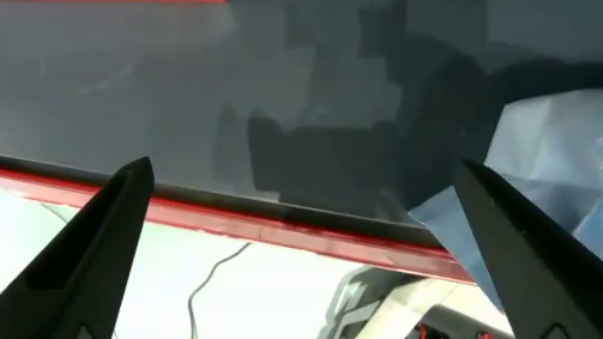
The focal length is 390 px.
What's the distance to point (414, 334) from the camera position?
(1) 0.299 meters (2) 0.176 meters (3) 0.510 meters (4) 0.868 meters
(4)
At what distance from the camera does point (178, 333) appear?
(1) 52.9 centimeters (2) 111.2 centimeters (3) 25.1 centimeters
(2)
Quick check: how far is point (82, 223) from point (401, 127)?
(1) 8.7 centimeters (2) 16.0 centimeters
(2)
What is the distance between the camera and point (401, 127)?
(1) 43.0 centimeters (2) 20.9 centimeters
(2)
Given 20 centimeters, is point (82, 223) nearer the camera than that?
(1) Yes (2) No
(1)
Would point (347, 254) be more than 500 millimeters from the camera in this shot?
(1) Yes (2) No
(2)
